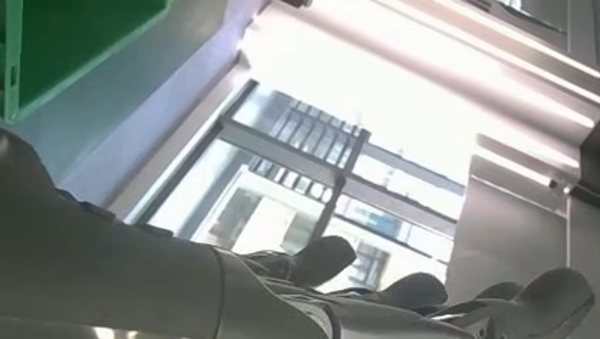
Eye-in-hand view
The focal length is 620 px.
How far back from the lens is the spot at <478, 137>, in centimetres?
366.2
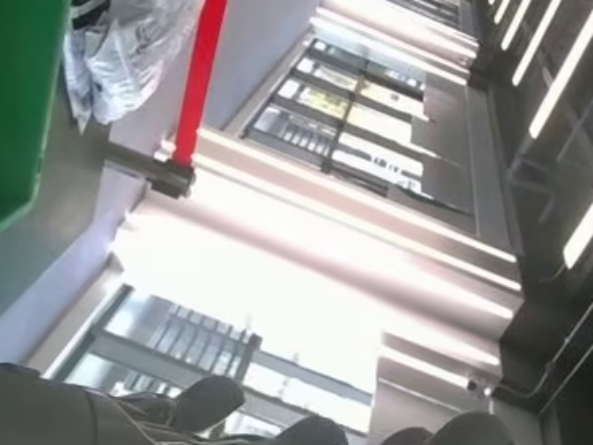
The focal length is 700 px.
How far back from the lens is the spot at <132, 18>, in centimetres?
91.2
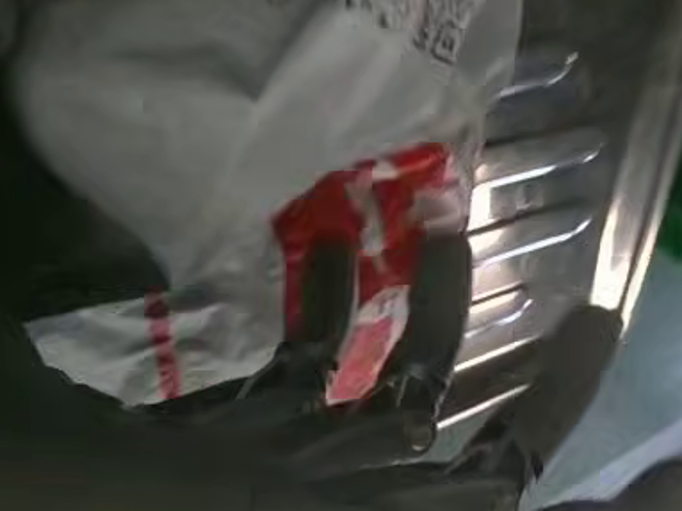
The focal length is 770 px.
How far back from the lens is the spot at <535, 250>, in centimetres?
34.7
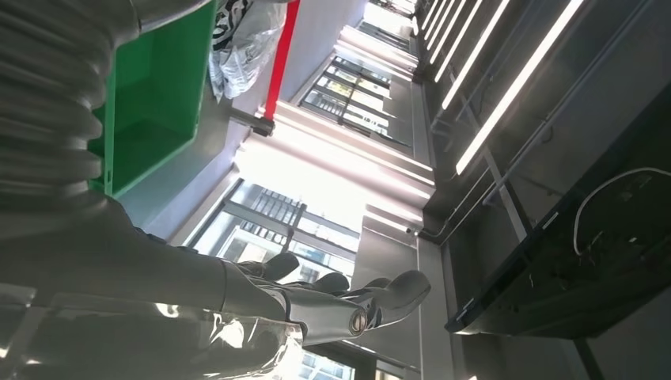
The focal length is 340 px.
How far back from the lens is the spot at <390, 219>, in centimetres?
378.1
